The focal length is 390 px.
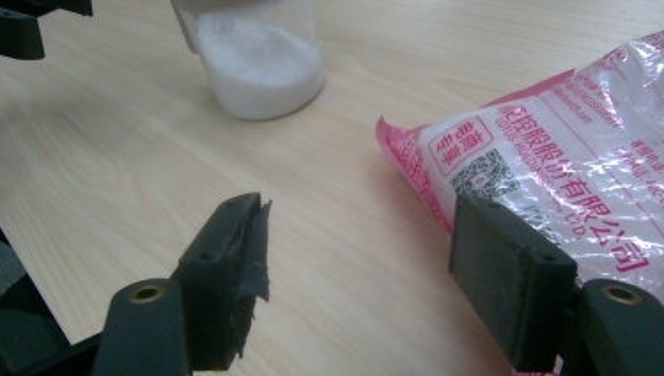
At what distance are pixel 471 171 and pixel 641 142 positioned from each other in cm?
5.2

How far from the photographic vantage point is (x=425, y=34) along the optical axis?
1.016 ft

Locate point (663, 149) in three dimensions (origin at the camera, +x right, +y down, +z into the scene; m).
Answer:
(0.104, -0.012, 0.123)

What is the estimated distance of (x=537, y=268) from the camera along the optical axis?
0.065m

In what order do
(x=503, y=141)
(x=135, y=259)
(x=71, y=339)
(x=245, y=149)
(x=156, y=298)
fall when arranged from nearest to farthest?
1. (x=156, y=298)
2. (x=503, y=141)
3. (x=71, y=339)
4. (x=135, y=259)
5. (x=245, y=149)

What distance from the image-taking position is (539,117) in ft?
0.475

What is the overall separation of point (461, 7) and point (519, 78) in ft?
0.376

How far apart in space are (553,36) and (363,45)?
138 millimetres

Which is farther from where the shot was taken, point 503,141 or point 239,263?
point 503,141

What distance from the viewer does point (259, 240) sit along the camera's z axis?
8.2cm

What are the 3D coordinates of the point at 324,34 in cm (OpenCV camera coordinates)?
(-0.6, -13.3, 33.6)

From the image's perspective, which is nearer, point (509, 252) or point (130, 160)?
point (509, 252)

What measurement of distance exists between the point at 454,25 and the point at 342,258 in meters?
0.230

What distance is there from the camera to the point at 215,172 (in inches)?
9.21

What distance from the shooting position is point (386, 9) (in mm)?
352

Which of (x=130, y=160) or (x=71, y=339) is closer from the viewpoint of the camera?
(x=71, y=339)

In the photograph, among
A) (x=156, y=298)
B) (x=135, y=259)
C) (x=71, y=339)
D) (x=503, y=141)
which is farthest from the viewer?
(x=135, y=259)

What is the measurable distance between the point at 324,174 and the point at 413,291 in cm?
8.5

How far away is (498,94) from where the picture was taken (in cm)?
24.5

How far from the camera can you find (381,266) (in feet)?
0.570

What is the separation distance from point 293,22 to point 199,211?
4.87 inches

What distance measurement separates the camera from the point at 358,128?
9.53 inches

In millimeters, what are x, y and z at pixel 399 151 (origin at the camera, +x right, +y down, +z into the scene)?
(34, -19, 199)
